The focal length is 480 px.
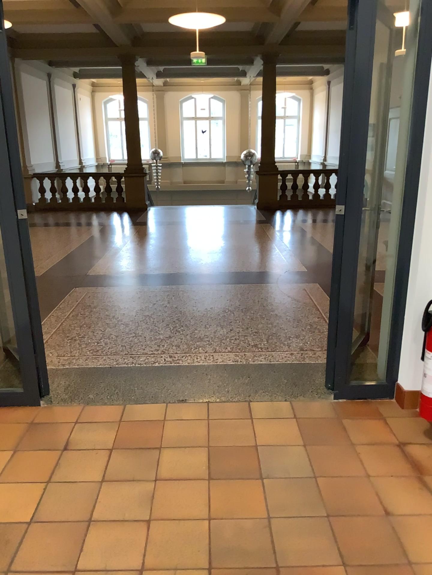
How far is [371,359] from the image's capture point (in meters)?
3.24

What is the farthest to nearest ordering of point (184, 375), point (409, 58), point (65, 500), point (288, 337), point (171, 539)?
point (288, 337)
point (184, 375)
point (409, 58)
point (65, 500)
point (171, 539)

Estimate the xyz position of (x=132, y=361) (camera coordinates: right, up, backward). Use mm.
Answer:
(-605, -592, -3510)

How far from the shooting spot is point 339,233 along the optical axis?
9.04 ft

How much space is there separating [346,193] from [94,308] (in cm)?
287

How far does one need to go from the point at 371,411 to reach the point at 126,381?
61.9 inches

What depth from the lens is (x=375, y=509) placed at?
2.07 m

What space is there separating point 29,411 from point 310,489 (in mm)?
1690

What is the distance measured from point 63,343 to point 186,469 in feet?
6.26

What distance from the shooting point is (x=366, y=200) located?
2686 mm

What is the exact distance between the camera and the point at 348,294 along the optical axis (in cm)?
275

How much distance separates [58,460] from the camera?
7.86 ft

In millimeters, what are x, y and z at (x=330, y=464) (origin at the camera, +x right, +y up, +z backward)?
(571, -909, -2357)

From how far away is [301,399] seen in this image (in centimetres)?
297

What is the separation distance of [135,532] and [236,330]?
228 centimetres

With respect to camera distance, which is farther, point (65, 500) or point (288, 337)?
point (288, 337)

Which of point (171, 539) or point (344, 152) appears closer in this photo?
point (171, 539)

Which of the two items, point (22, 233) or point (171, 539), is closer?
point (171, 539)

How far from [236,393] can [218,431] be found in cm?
44

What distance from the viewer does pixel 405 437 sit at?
2.57 m

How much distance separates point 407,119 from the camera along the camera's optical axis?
2682mm

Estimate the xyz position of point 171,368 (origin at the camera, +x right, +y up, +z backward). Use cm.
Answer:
(-31, -62, -340)

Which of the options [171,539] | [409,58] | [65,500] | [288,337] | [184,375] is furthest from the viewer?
[288,337]
